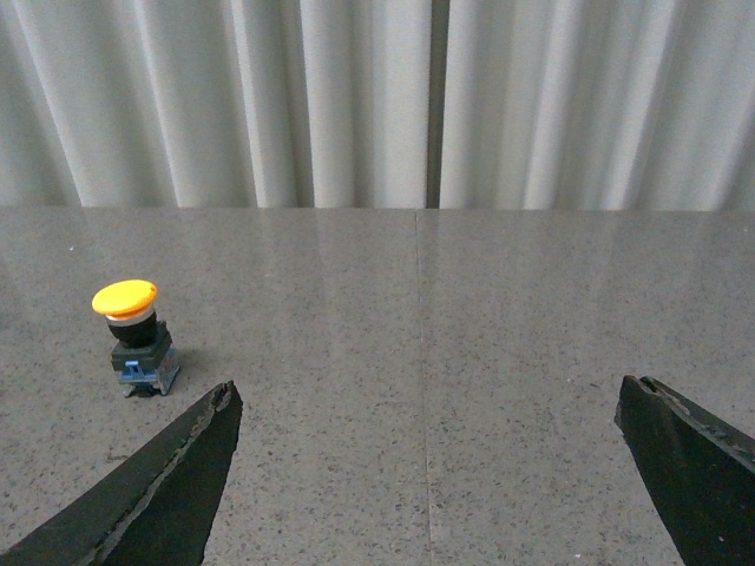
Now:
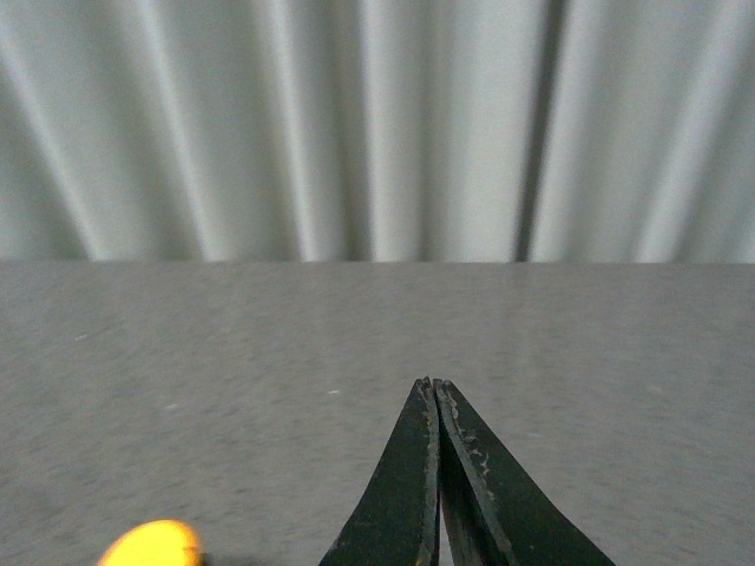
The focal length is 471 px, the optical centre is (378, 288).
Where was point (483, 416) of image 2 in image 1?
[376, 286]
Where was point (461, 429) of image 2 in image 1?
on the gripper
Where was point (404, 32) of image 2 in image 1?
[333, 26]
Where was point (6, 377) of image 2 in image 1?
[10, 270]
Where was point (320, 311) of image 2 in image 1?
[265, 234]
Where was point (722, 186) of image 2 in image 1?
[579, 150]
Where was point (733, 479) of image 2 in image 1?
[542, 313]
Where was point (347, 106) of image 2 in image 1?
[292, 84]
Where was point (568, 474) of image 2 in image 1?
[428, 312]
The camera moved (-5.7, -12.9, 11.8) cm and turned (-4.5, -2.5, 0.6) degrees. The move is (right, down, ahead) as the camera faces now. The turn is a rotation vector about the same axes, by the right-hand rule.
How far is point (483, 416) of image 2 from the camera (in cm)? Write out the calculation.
In image 1: (376, 286)
Lens distortion: small
With the camera's turn undone = (376, 286) rotated by (4.5, 2.5, -0.6) degrees = (396, 249)
Shift in y = 249 − 416 = -167 px
Pixels from centre = 249 − 288 = -39 px
Depth = (focal length × move down − pixels from centre × move ahead) ÷ shift = (471 × (-12.9) − (-39) × 11.8) ÷ (-167) = (-6075.9 − (-460.2)) ÷ (-167) = -5615.7 ÷ (-167) = 33.6 cm
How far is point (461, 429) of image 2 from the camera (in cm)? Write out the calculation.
In image 1: it moves with the camera, so can't triangulate
Estimated depth ≈ 8.0 cm
